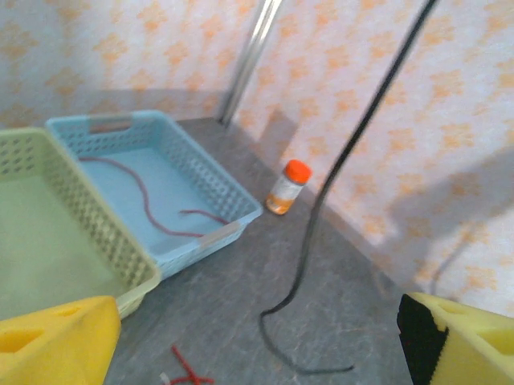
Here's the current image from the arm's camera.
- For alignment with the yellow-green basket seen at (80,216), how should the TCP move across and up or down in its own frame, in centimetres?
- left 24.5 centimetres and down 14.7 centimetres
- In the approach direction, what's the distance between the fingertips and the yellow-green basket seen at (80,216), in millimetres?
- approximately 304 millimetres
